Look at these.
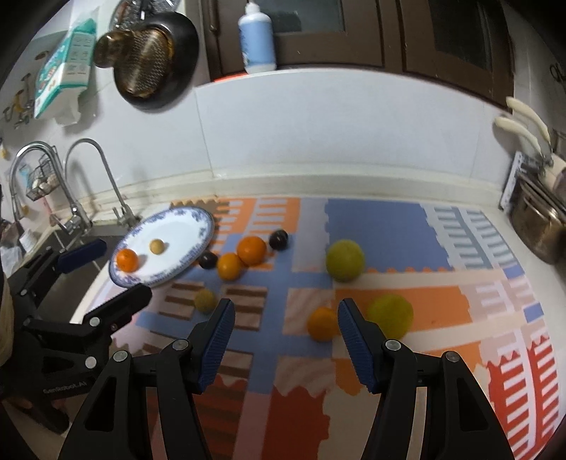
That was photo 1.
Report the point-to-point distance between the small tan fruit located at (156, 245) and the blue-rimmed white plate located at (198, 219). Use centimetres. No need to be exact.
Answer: 10 cm
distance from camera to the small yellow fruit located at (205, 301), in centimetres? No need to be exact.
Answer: 23 cm
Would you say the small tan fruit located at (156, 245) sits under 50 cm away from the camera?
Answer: yes
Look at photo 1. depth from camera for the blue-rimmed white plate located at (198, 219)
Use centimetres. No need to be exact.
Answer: 38 cm
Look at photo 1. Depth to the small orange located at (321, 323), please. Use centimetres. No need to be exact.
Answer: 19 cm
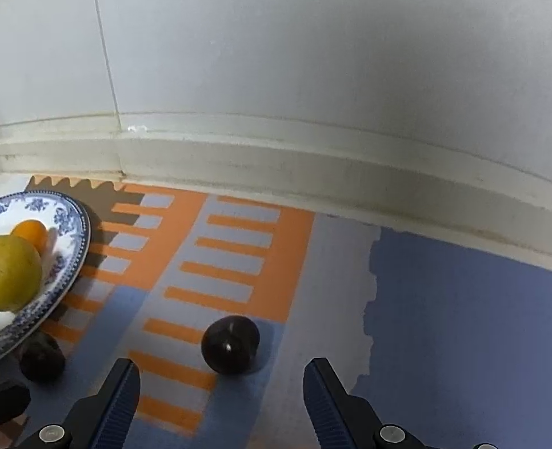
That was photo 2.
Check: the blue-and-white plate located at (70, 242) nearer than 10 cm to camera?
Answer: no
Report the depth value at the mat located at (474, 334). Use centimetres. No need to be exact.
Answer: 19 cm
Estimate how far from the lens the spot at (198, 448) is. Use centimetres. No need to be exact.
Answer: 13 cm
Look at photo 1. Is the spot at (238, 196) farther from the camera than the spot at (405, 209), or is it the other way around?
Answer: the spot at (238, 196)
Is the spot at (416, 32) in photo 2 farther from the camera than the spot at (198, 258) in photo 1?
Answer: no
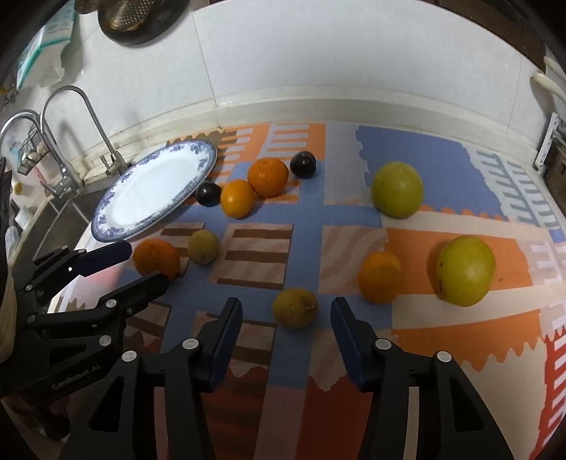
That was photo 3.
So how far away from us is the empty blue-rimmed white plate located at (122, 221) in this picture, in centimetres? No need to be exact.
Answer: 23 cm
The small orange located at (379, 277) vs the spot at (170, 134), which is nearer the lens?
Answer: the small orange located at (379, 277)
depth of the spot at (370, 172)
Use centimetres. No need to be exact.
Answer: 22 cm
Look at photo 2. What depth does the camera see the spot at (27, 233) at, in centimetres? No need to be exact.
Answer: 21 cm
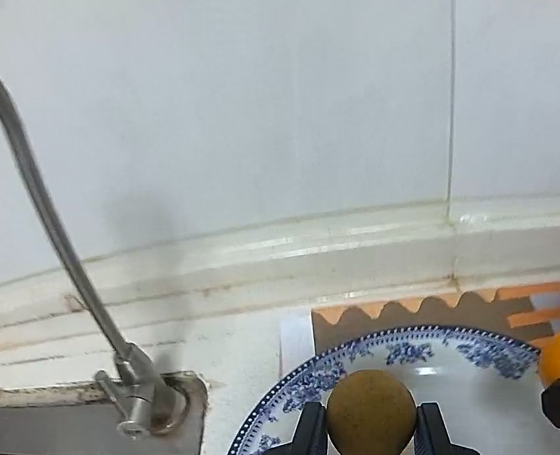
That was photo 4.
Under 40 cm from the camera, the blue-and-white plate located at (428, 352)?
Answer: yes
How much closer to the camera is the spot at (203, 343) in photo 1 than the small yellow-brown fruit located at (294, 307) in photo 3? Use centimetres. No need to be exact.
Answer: 5 cm
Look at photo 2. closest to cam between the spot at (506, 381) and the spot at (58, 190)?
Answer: the spot at (506, 381)
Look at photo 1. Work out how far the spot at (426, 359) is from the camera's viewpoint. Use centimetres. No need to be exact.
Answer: 7 cm
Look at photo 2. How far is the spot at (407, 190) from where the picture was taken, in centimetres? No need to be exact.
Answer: 27 cm
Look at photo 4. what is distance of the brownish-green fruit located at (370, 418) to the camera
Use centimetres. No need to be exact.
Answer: 10 cm
